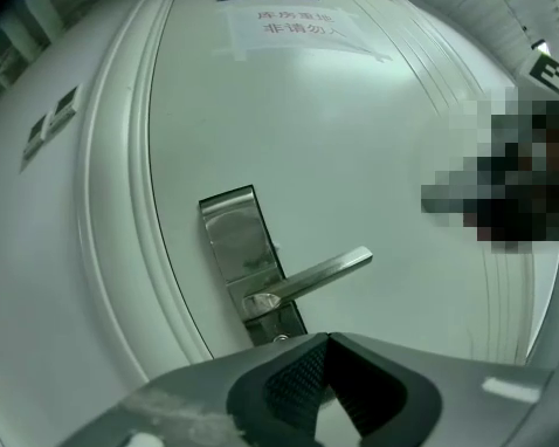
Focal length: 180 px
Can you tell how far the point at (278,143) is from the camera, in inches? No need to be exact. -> 9
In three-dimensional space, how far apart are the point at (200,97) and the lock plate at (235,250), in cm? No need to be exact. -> 22
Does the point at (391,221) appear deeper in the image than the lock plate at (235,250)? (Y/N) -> Y
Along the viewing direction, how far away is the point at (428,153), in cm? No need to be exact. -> 26
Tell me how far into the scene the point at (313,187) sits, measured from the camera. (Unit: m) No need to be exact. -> 0.23
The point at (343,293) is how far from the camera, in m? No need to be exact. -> 0.21
